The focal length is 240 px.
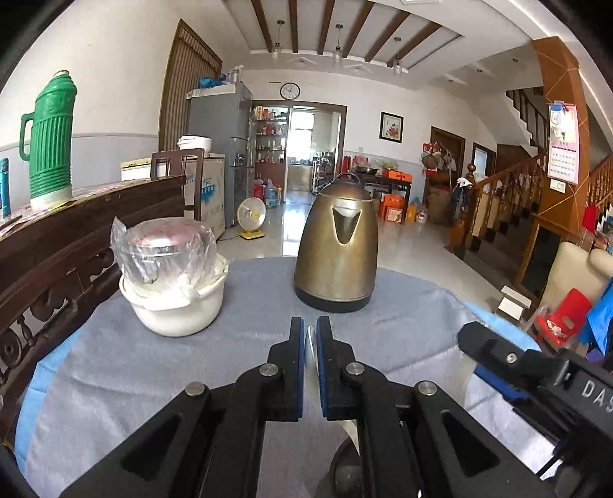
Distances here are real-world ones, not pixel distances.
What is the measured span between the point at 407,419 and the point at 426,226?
14.502ft

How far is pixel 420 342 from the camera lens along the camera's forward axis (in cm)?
33.8

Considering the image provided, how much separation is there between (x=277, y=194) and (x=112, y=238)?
3883 millimetres

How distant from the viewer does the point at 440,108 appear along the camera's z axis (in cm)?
343.7

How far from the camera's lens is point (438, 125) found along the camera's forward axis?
3614mm

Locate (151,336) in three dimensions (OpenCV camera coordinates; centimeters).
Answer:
(-23.8, 11.3, 29.3)

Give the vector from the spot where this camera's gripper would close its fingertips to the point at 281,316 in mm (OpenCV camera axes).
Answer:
(-41, 55, 256)

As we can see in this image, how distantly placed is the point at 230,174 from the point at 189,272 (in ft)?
8.097

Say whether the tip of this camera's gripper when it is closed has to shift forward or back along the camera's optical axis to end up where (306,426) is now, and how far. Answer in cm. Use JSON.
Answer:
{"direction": "forward", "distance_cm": 7.8}

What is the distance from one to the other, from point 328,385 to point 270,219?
318.3cm

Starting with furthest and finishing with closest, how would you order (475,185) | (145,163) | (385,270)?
1. (475,185)
2. (145,163)
3. (385,270)

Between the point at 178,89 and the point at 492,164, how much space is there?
6.178 m

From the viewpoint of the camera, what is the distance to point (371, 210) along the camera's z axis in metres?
0.380

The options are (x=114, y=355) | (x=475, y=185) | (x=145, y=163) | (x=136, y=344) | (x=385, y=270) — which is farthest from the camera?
(x=475, y=185)

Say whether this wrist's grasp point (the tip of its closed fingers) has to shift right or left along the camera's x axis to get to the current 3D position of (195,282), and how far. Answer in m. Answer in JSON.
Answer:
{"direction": "left", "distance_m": 0.143}

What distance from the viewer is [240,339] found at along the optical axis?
325 millimetres

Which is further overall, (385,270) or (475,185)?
(475,185)

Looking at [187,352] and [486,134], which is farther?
[486,134]

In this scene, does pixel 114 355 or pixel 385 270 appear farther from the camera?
pixel 385 270

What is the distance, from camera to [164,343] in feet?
0.939

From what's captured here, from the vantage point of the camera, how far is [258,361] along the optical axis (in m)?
0.289

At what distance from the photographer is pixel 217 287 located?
0.315m

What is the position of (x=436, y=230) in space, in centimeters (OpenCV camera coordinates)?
(226.5, -55.3, 361.8)

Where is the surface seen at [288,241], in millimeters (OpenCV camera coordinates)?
(-178, -215, 2434)

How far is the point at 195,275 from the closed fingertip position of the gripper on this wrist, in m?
0.211

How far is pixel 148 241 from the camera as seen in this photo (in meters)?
0.249

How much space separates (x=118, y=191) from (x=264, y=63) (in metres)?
4.189
